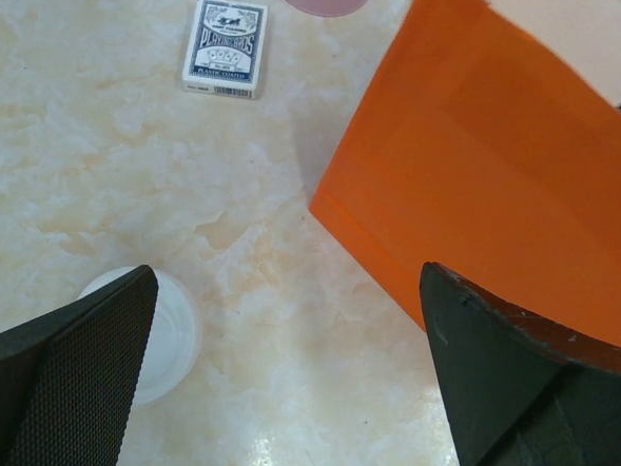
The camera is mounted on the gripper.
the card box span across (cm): 6.5
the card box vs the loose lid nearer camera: loose lid
